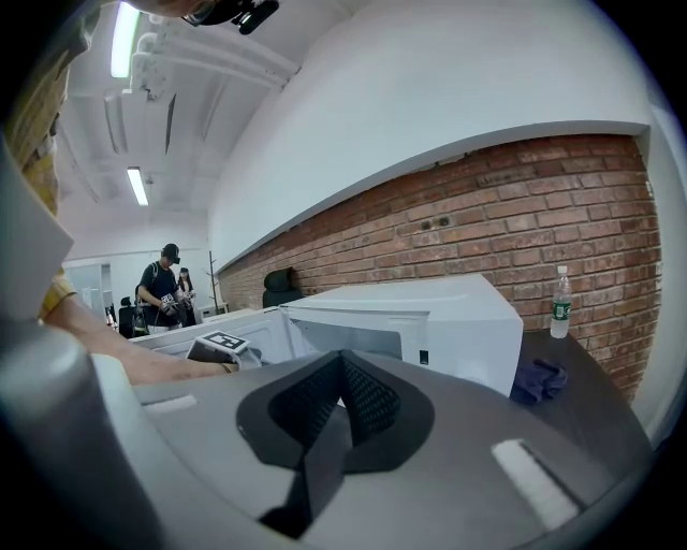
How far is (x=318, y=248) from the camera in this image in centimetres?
102.2

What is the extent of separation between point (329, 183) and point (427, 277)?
62.6 cm

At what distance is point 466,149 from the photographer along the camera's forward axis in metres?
0.408

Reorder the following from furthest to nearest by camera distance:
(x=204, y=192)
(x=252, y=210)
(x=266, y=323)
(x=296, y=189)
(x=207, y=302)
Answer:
(x=207, y=302), (x=204, y=192), (x=252, y=210), (x=296, y=189), (x=266, y=323)

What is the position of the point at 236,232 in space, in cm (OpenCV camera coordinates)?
(-128.7, -48.1, 170.7)

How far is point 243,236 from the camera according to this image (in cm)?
155.6

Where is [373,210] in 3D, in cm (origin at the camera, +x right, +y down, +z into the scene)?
(13.8, -30.2, 74.5)

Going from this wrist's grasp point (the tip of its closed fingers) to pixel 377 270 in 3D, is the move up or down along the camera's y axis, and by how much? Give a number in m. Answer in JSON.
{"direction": "up", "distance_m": 0.065}

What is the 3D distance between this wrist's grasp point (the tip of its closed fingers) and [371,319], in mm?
142

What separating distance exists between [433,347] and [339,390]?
0.127 metres

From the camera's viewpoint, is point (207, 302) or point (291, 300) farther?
point (207, 302)

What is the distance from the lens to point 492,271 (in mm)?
466

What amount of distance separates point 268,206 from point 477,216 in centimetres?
128.6

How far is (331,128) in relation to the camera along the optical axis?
672 mm

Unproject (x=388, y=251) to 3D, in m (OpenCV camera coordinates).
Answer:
(0.201, -0.096, 0.727)

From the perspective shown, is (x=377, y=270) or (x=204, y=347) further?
(x=377, y=270)

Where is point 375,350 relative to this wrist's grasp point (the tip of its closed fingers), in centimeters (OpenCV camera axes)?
(11.3, 21.4, 41.2)

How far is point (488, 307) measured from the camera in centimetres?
14.7

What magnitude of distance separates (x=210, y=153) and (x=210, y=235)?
1957mm

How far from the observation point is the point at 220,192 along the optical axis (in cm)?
230.2

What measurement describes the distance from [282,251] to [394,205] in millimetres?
978

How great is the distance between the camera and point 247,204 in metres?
1.422

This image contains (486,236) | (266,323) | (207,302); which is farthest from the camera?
(207,302)

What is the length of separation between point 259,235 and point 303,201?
2.154 feet

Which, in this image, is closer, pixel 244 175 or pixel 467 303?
pixel 467 303

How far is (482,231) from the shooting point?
47.5 cm

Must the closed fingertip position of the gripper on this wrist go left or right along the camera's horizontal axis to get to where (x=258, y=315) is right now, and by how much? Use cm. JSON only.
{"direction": "left", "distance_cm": 19.0}
